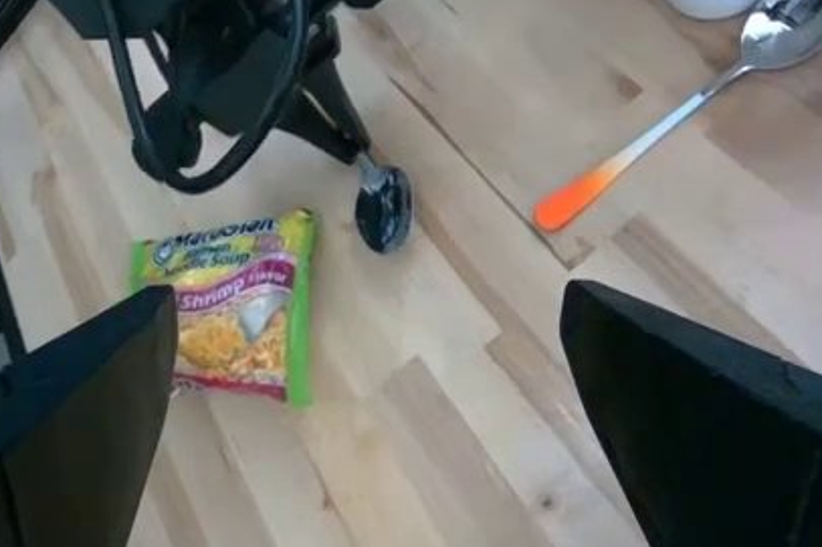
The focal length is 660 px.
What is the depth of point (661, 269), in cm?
29.9
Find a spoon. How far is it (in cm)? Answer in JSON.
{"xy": [794, 23], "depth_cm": 27.7}
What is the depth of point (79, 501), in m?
0.075
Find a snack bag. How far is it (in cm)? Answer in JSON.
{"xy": [233, 265], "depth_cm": 38.5}
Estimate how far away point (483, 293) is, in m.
0.342
